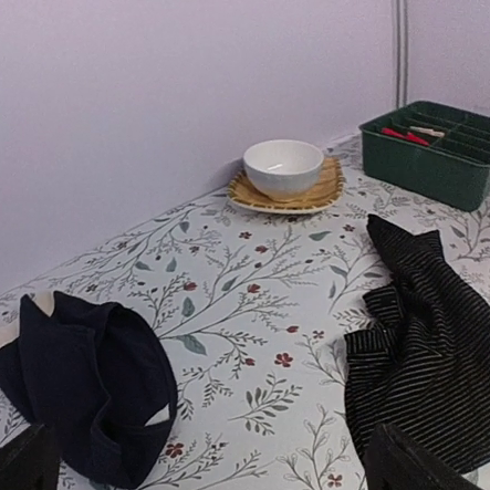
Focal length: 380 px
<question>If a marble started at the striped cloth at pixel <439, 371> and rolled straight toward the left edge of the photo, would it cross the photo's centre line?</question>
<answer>yes</answer>
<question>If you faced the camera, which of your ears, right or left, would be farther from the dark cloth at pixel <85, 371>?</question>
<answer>left</answer>
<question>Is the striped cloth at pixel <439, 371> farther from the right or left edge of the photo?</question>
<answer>left</answer>
